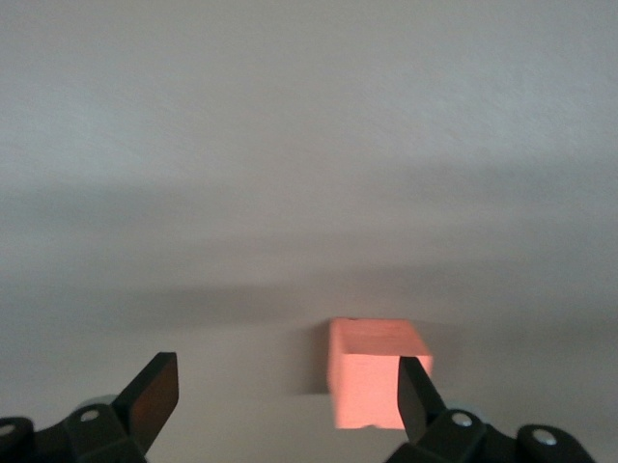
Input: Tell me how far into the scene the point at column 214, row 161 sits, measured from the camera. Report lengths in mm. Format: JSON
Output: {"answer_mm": 279}
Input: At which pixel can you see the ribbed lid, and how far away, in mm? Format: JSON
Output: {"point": null, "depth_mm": null}
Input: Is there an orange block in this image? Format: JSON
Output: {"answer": true}
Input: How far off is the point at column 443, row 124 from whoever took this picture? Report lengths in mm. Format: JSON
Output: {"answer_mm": 279}
